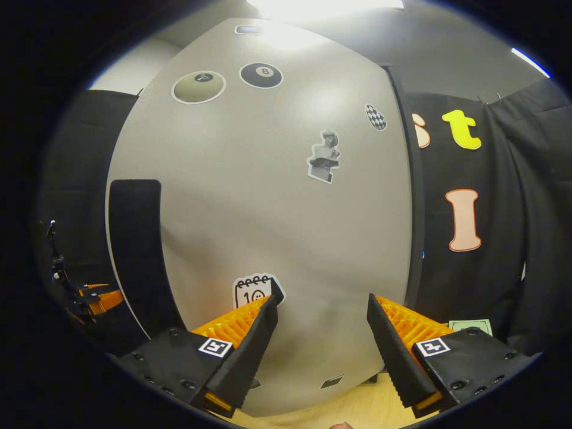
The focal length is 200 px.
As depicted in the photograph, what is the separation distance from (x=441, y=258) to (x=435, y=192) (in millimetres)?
320

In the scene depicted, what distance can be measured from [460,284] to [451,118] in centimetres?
91.5

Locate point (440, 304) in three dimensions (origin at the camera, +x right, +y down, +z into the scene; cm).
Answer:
(65.3, 45.8, 54.5)

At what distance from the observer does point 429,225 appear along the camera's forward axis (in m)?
0.61

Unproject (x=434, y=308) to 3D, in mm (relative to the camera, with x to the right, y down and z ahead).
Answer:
(632, 482, 555)

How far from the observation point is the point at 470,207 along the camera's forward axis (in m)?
0.52

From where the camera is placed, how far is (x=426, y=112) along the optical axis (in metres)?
0.63

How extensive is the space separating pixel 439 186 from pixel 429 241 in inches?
10.60

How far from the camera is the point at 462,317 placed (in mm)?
469

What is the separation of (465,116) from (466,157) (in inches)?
11.74

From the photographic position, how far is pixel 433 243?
0.60m

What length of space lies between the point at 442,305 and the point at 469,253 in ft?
0.96

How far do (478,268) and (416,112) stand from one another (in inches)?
35.64

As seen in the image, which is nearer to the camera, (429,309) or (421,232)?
(421,232)

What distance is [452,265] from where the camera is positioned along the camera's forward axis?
542 mm

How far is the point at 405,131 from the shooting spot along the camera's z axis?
0.25m

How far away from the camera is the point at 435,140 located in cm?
61.2

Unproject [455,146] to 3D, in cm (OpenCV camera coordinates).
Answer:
(74.7, -37.3, 55.9)

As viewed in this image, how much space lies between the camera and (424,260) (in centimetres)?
61.0
